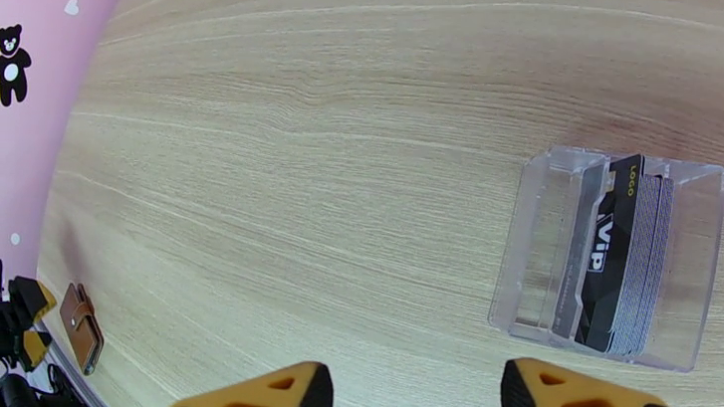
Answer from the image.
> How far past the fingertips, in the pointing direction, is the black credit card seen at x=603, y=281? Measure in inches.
3
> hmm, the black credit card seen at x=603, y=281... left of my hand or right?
right
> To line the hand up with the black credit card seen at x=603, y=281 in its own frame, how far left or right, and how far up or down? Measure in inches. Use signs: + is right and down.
3, 2
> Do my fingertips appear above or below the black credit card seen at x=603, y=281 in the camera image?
below
